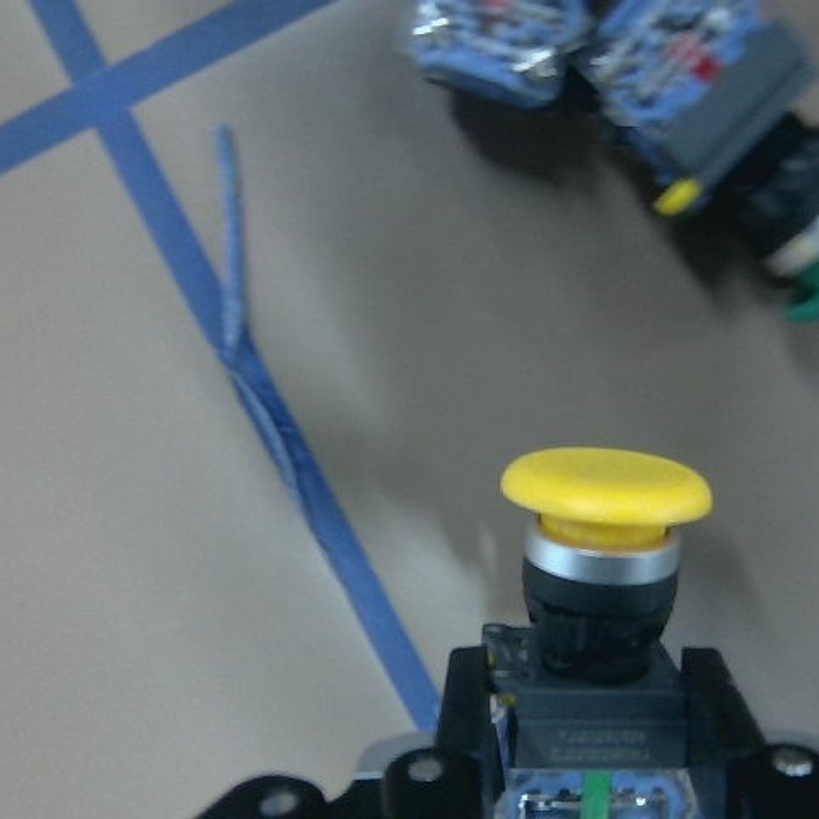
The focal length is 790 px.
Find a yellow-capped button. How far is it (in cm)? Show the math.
Location: (598, 499)
Opposite edges: (502, 490), (708, 508)
Apparent size = sqrt((708 - 502)^2 + (508 - 490)^2) = 207 px
True size: about 3.9 cm
Distance = focal length * true size / apparent size = 790 * 3.9 / 207 = 14.9 cm
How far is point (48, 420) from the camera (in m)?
0.202
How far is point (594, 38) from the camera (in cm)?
15.8
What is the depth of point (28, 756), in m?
0.218
